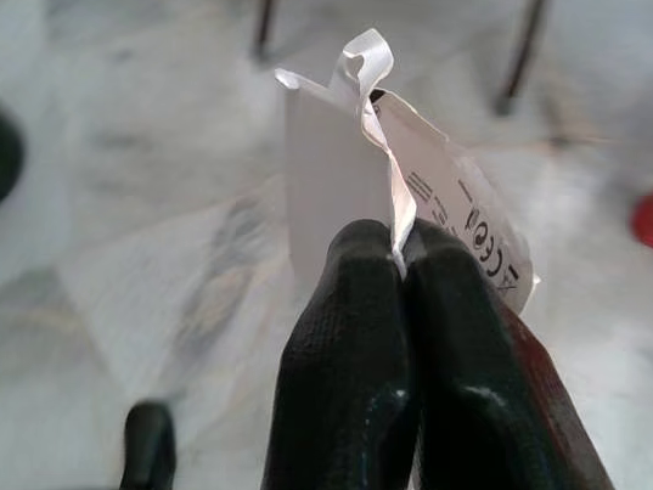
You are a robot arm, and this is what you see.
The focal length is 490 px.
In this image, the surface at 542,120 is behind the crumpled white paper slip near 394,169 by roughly 75.7 cm.
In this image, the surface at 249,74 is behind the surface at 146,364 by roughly 12.9 cm.
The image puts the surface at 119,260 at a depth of 80.6 cm.
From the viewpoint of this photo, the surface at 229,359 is 73.4 cm away.
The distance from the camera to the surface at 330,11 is 89.9 cm.
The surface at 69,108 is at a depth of 88.2 cm.
